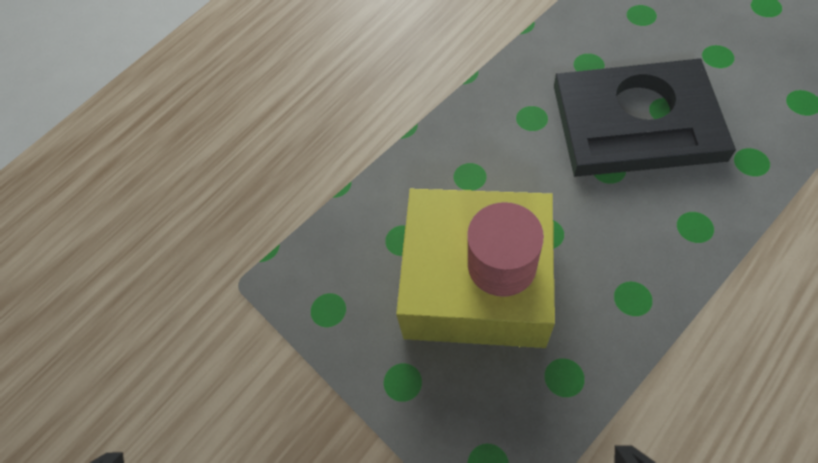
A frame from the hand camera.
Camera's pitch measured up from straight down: 28°
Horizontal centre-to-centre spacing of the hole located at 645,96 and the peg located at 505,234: 0.16 m
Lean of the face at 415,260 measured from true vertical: 90°
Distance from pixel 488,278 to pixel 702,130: 0.18 m
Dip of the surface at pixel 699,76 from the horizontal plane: 0°
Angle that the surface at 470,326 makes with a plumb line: 0°
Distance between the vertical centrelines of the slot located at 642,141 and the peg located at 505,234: 0.13 m
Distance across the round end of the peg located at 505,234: 0.03 m
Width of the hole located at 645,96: 0.04 m
